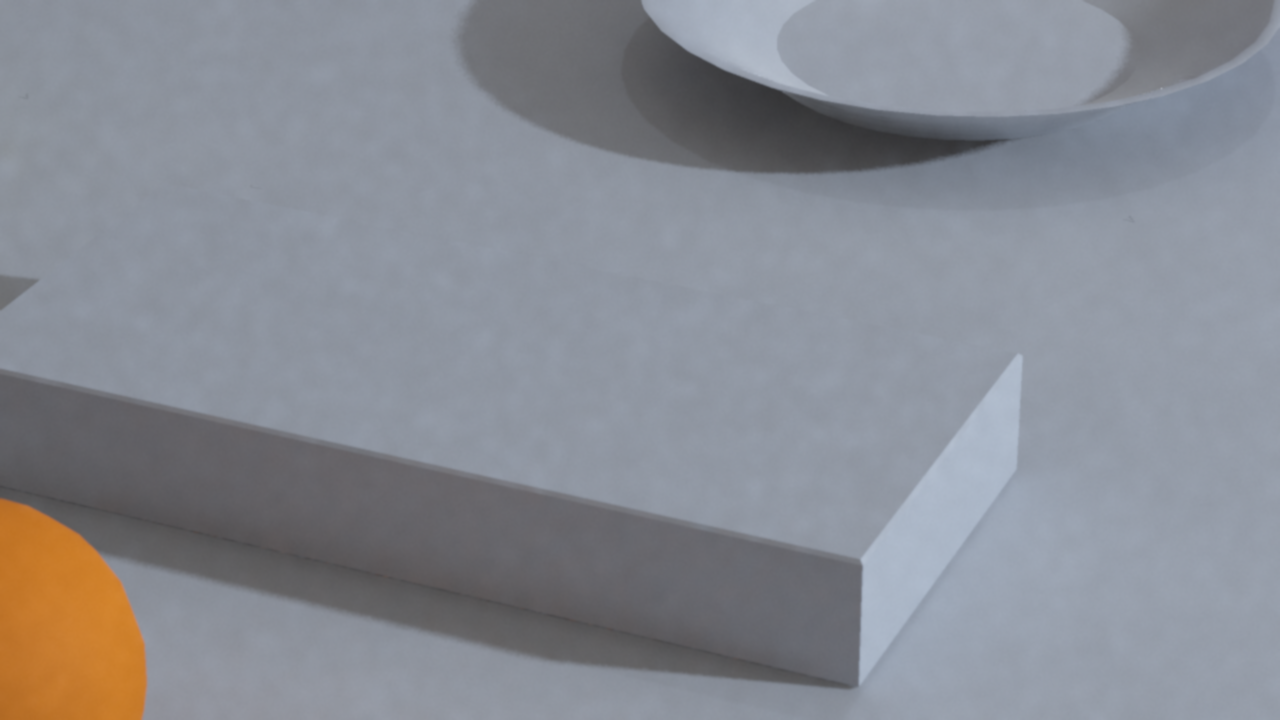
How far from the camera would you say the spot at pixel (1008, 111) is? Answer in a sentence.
The z-distance from the camera to the spot at pixel (1008, 111) is 96.5 centimeters.
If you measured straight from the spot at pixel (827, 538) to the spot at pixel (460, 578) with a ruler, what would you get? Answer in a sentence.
The Euclidean distance from the spot at pixel (827, 538) to the spot at pixel (460, 578) measures 8.1 centimeters.
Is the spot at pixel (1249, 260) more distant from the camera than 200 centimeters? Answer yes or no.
no
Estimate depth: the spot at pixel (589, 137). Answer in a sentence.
From the look of it, the spot at pixel (589, 137) is 100.3 centimeters from the camera.
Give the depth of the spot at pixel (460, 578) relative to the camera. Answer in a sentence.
The spot at pixel (460, 578) lies at roughly 80.3 centimeters from the camera.
